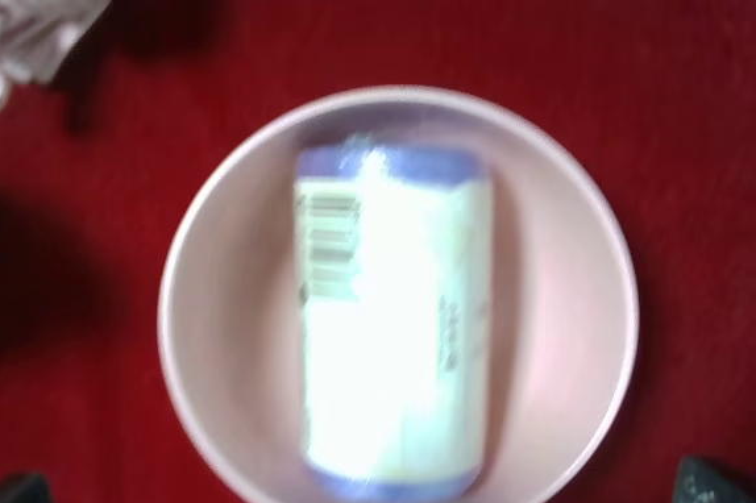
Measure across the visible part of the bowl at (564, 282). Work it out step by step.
Real span ≈ 15.0 cm
Edge pixels: (158, 318), (636, 318)
Span in the image = 636 - 158 = 478 px
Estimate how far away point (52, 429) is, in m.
0.332
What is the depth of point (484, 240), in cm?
25.4
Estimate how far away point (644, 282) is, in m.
0.327
